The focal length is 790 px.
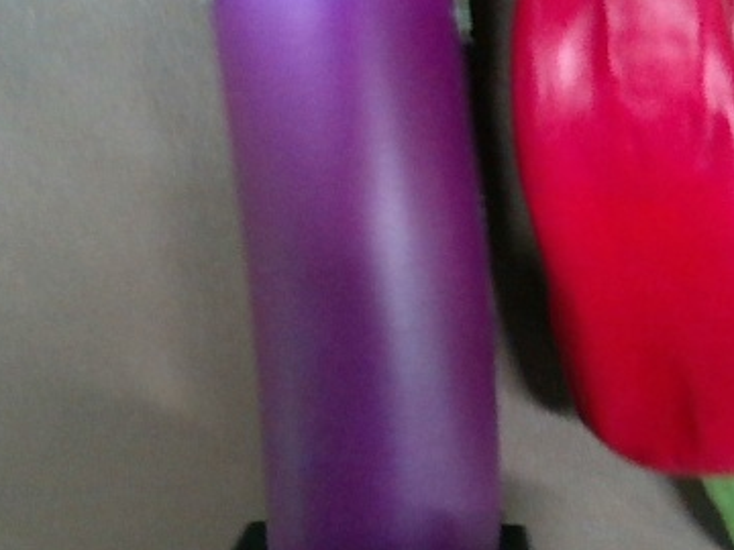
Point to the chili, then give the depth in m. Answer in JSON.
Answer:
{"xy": [663, 170], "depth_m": 0.100}

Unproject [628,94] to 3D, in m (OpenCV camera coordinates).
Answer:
(0.033, -0.023, 0.099)

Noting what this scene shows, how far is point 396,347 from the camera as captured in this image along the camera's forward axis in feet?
0.362

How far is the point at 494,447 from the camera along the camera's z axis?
0.124 metres

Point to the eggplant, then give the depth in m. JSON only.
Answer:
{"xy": [357, 210], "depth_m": 0.106}

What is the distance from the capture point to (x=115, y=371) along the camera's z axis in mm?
151

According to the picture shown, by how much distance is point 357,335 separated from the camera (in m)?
0.110

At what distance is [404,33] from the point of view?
102mm

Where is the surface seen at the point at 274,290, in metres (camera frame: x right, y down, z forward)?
(-0.013, 0.002, 0.113)

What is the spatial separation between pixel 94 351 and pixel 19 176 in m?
0.034

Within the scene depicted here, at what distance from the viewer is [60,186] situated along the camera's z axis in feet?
0.470

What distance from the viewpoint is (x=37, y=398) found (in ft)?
0.503

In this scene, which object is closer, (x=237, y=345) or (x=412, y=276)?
(x=412, y=276)

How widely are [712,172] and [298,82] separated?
5.5 centimetres

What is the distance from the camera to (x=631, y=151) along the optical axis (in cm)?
10.0

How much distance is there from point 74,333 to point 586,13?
0.105 meters

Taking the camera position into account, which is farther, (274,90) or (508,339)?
(508,339)

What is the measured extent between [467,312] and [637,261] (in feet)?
0.082
